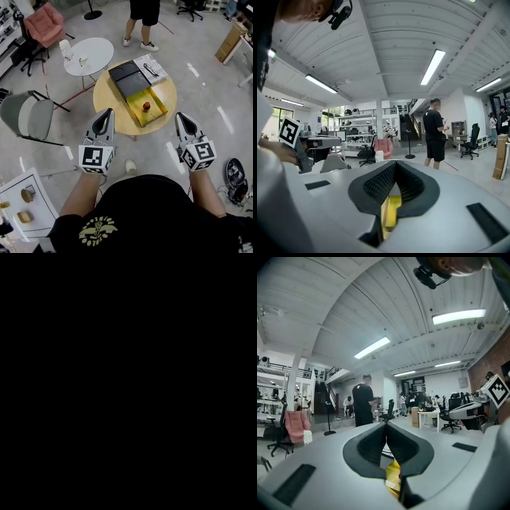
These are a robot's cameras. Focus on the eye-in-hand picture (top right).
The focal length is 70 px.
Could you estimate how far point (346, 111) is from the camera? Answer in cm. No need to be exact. 366 cm
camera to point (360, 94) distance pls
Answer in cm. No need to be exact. 342 cm
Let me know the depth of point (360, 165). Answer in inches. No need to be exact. 92 in
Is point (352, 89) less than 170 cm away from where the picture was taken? nope
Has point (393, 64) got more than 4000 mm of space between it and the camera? nope
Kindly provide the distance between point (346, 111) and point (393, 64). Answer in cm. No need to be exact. 303 cm
